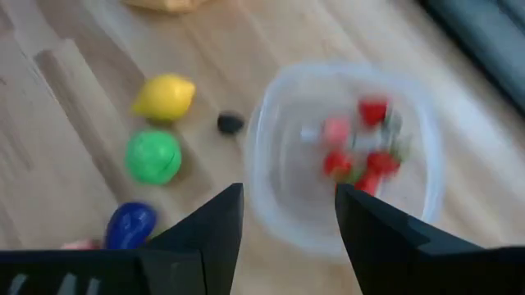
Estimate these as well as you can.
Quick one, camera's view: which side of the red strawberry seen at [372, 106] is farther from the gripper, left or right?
right
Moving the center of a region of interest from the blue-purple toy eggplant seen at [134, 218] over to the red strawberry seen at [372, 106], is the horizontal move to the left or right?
right
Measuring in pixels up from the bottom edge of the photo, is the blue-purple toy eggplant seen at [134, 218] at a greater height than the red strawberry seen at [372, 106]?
no
